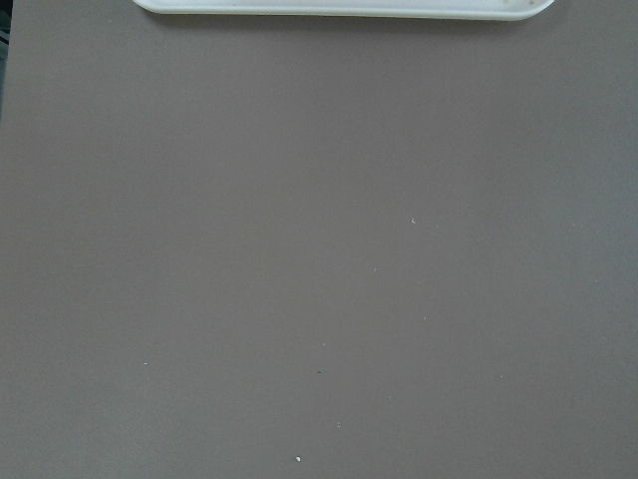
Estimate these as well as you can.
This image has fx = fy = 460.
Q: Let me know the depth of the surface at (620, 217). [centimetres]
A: 30.6 cm
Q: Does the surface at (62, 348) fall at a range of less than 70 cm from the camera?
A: yes
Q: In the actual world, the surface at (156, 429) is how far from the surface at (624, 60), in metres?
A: 0.411 m
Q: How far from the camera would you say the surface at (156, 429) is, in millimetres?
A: 331 mm
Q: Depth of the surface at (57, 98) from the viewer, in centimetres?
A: 34.4 cm
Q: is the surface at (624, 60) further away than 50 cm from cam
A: no
